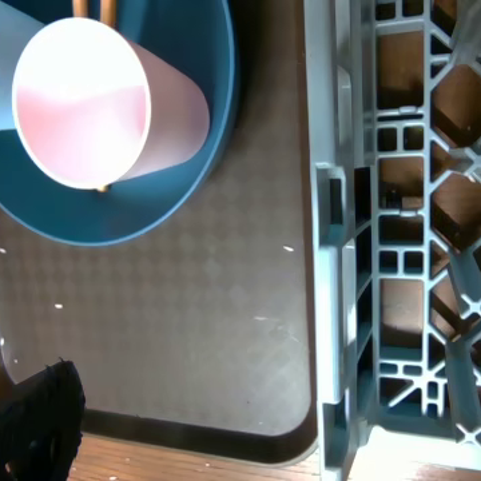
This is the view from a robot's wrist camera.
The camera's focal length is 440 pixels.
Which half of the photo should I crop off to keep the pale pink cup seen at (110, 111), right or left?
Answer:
right
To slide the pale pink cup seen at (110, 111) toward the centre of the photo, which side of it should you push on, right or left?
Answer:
left
